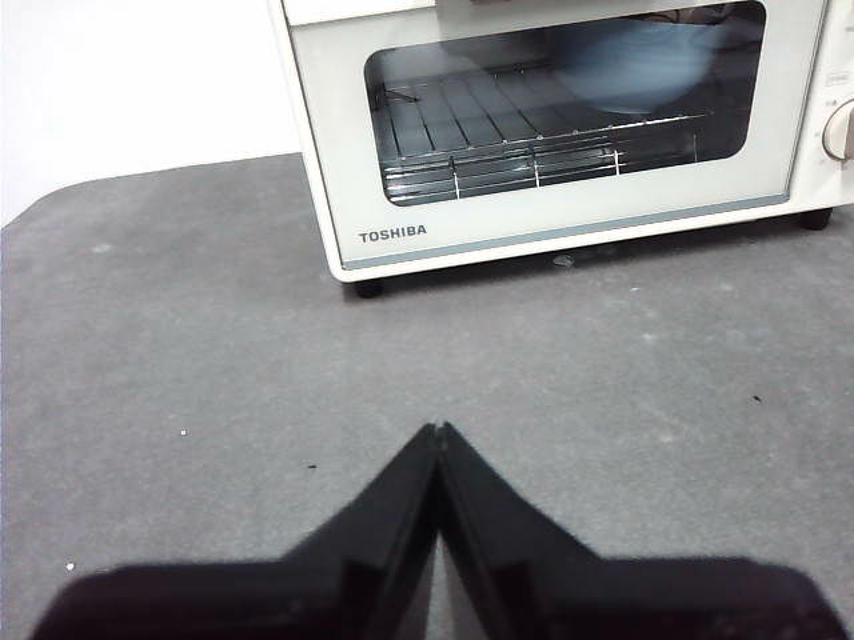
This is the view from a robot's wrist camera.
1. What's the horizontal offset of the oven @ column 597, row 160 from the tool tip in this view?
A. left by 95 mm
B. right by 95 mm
B
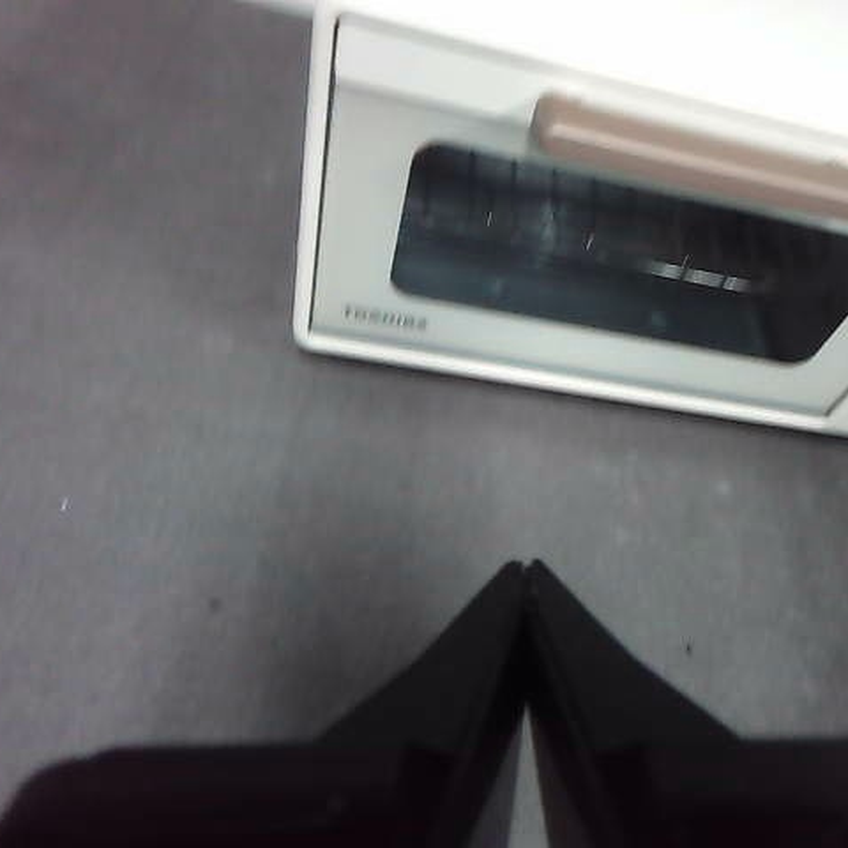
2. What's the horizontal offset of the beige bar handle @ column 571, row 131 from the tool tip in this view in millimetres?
right by 16 mm
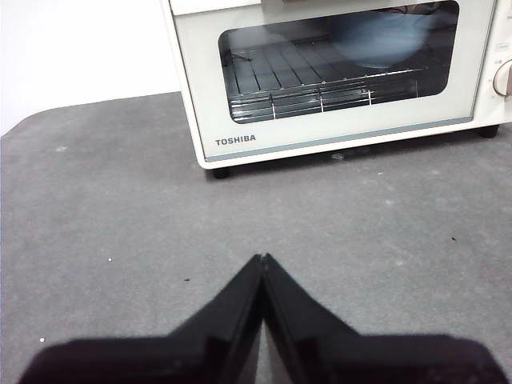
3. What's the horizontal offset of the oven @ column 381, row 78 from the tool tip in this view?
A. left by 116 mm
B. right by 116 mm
B
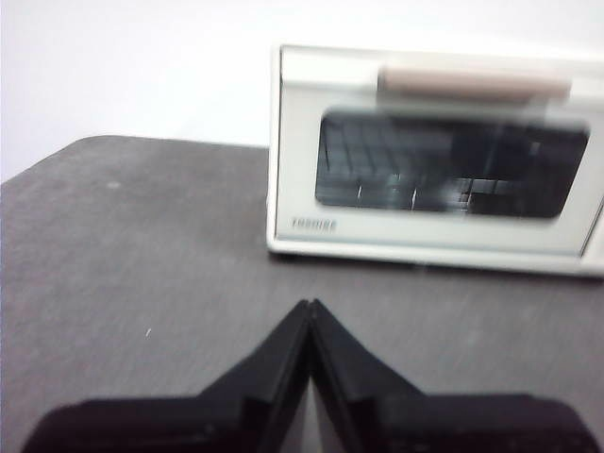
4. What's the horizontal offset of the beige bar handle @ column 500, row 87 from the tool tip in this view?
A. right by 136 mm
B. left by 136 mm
A
